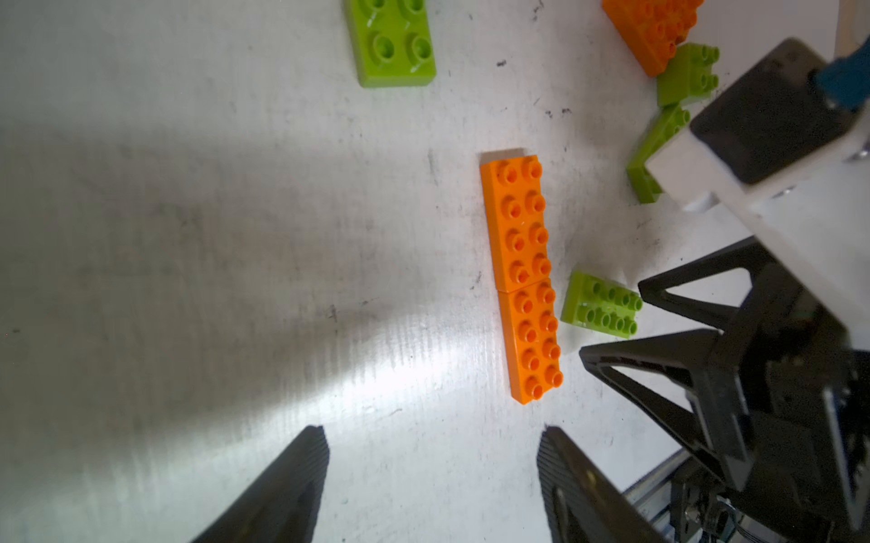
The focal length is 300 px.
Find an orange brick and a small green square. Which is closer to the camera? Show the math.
Orange brick: at (530, 323), depth ≈ 16.9 cm
Small green square: at (602, 306), depth ≈ 19.5 cm
Depths: 16.9 < 19.5
Answer: orange brick
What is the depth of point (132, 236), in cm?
9.7
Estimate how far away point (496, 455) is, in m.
0.18
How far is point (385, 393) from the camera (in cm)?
14.3
